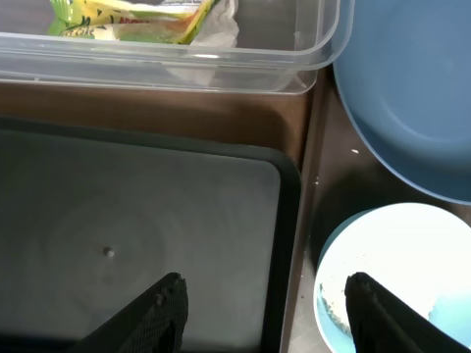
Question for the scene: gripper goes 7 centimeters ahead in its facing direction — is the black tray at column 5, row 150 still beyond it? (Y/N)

Y.

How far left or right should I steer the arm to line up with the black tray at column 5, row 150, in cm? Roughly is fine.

Left by 19 centimeters.

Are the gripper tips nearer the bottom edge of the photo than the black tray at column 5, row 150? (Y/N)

Y.

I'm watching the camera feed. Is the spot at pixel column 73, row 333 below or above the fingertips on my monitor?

Below.

